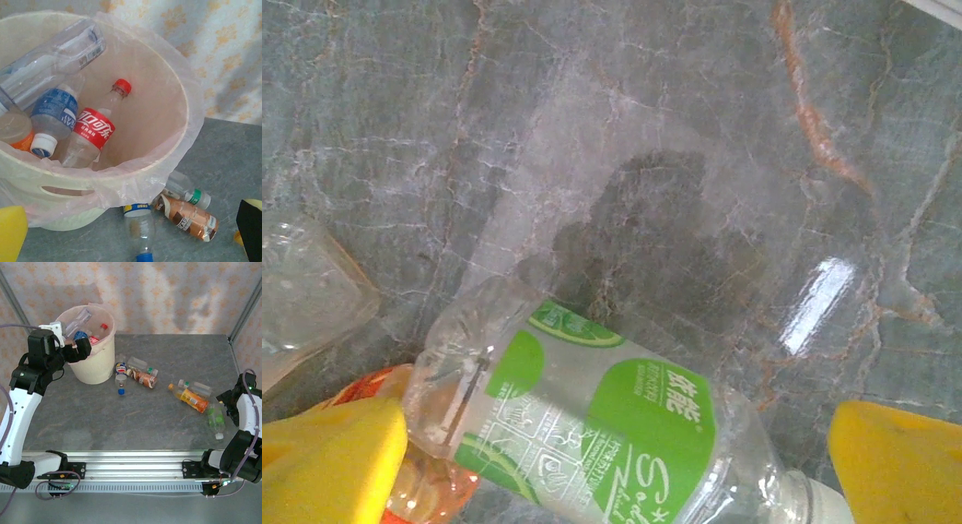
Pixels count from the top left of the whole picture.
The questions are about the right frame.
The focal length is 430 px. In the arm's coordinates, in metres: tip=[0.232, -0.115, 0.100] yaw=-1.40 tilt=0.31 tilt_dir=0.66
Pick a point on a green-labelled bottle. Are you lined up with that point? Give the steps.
Green-labelled bottle: pixel (623, 419)
Where the gripper would land: (647, 304)
Offset right in the picture ≈ -0.003 m
Offset up in the picture ≈ -0.020 m
Picture right, in the arm's axes = (cos(yaw), sin(yaw)) = (cos(-1.40), sin(-1.40)) = (0.170, -0.985)
Picture up, in the arm's axes = (-sin(yaw), cos(yaw)) = (0.985, 0.170)
Move = offset right × picture right + offset up × picture up = -0.003 × (0.170, -0.985) + (-0.020) × (0.985, 0.170) = (-0.020, 0.000) m
Target = tip + move = (0.232, -0.115) + (-0.020, 0.000) = (0.212, -0.115) m
Length of the move = √((-0.020)² + 0.000²) = 0.02000 m
Lined up (within 0.02 m)? 0.02000 ≥ 0.02, so no
